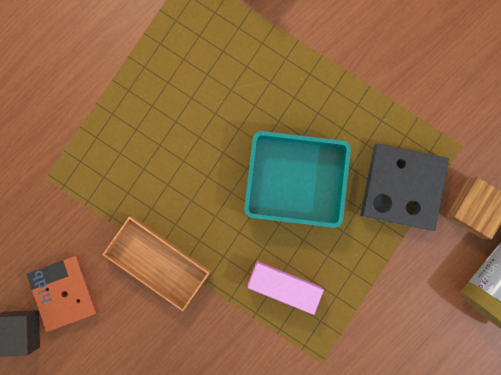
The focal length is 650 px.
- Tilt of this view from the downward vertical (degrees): 2
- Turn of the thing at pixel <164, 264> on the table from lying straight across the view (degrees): 35
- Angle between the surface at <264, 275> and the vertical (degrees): 90
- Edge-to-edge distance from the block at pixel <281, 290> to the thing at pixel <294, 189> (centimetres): 4.8
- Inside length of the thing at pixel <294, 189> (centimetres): 9.8
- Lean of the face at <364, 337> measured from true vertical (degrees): 90
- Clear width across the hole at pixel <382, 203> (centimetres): 2.1
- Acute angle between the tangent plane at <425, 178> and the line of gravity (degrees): 90
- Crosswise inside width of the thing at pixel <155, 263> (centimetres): 4.7
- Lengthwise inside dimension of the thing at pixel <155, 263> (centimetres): 10.4
